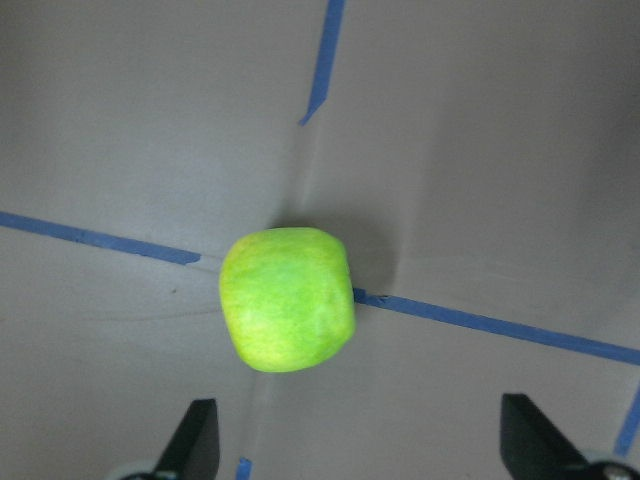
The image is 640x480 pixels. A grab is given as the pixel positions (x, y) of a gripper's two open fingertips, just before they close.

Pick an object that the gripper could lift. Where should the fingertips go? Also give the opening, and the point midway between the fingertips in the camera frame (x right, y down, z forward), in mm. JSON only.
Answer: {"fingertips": [[217, 301], [370, 279]], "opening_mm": 90, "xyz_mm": [-17, 29, 267]}

